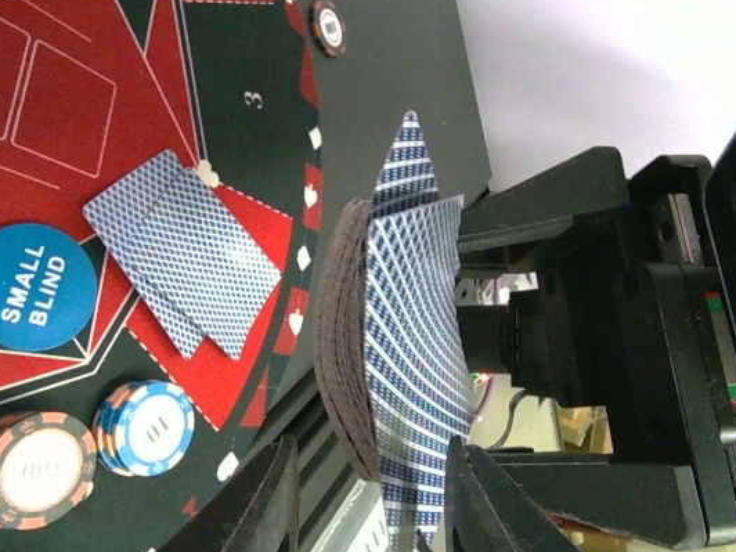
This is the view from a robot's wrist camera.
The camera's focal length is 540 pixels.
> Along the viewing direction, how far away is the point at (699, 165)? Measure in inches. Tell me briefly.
The distance between the lens and the point at (699, 165) is 6.0in.
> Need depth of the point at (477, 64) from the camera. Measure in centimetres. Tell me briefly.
The z-distance from the camera to the point at (477, 64) is 68.7cm.
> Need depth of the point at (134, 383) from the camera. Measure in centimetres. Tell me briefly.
The point at (134, 383) is at a depth of 23.3cm.
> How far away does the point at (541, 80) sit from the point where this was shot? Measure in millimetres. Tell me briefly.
Along the camera's viewing axis, the point at (541, 80) is 662mm out.
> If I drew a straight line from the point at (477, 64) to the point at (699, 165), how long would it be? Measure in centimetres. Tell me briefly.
The vector from the point at (477, 64) to the point at (699, 165) has a length of 58.7cm.
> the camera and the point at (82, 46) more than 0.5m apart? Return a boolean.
false
